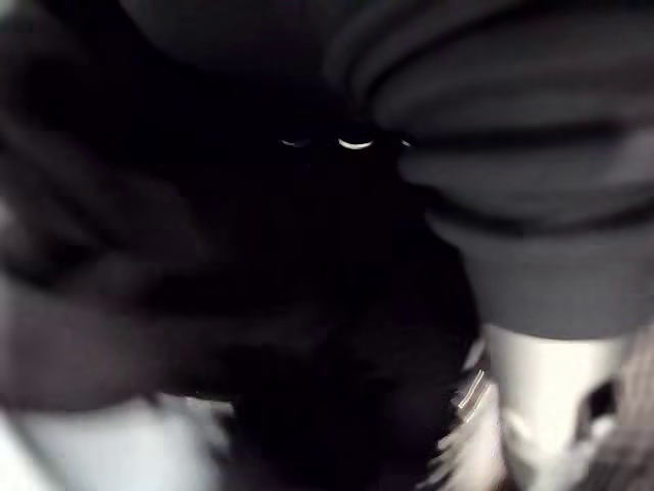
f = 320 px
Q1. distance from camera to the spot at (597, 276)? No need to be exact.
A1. 78 mm

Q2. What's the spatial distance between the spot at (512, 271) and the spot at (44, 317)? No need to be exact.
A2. 127 mm

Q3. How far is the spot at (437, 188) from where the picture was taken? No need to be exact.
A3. 90 mm

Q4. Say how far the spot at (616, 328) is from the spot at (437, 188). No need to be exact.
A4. 58 mm

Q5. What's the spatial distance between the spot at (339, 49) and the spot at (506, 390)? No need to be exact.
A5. 98 mm

